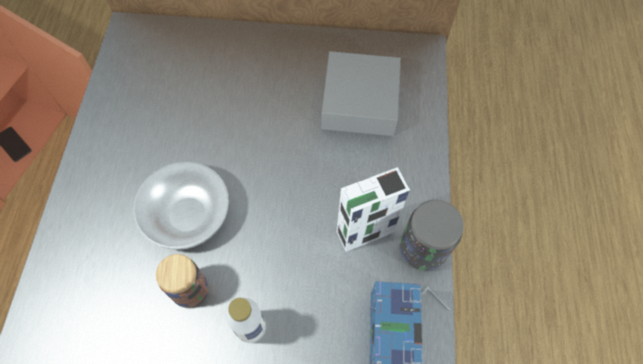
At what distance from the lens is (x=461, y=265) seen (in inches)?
67.35

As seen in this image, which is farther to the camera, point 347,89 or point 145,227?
point 347,89

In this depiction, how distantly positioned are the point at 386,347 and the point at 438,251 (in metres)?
0.158

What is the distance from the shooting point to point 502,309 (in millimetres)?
1648

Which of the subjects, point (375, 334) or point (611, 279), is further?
point (611, 279)

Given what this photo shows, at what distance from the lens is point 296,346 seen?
2.596 ft

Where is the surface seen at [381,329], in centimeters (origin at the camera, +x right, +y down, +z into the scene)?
(8.6, 21.0, 73.3)

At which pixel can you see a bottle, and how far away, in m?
[246,320], 0.696 m

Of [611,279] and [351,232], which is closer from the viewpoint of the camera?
[351,232]

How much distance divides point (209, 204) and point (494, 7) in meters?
1.814

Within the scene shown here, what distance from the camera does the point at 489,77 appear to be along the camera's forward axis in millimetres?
2054

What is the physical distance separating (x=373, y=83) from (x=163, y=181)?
0.414m

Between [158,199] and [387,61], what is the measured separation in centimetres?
48.5

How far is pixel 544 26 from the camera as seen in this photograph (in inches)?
85.70

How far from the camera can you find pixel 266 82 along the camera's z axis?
3.319 feet

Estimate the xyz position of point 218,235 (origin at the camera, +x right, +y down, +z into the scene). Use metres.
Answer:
(-0.174, 0.090, 0.870)

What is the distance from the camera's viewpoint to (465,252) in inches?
68.13

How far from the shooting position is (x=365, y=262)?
852mm
